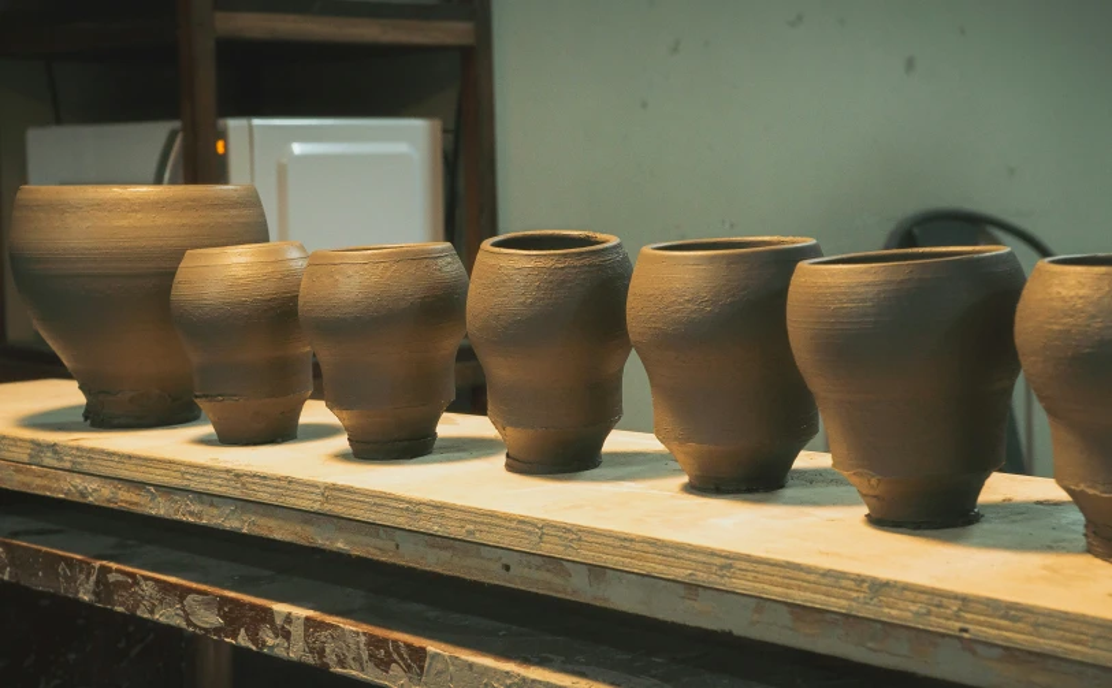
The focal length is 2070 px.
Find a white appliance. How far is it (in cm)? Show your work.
Location: (283, 171)
Edge pixels: (29, 175), (439, 179)
Apparent size = √((439 - 29)² + (179 - 175)²) = 410 px
Physical size ≈ 45.0 cm
Distance from the camera = focal length · physical size / apparent size = 2070 · 45.0 / 410 = 227.2 cm
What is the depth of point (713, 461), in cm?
143.5
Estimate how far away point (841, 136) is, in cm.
249.2
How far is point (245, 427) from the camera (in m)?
1.601
